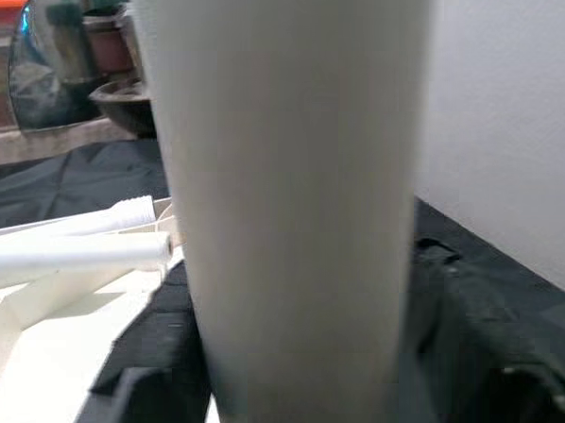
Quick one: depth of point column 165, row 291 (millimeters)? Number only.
72
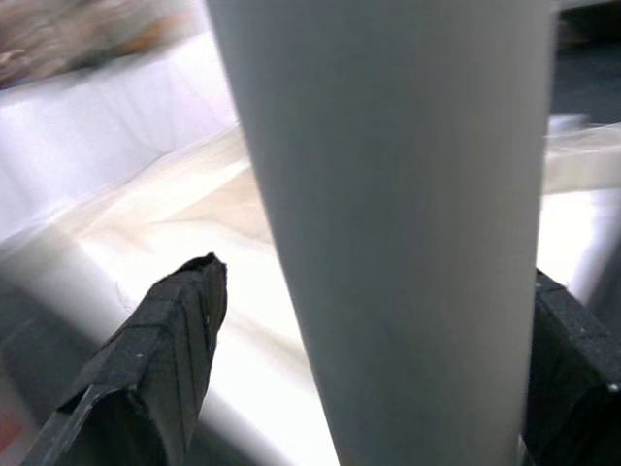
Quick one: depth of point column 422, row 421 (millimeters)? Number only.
60
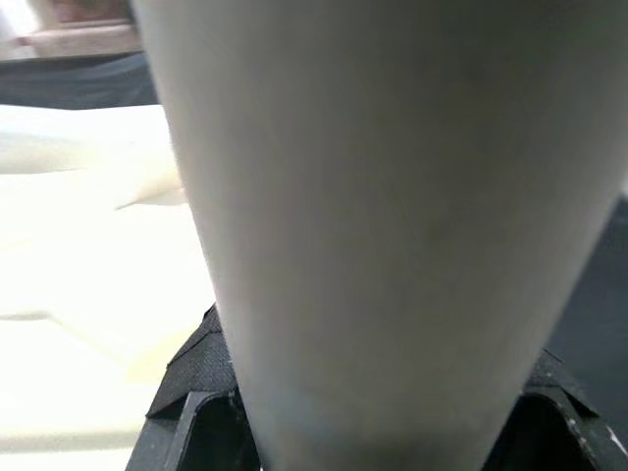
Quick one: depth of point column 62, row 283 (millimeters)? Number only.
225
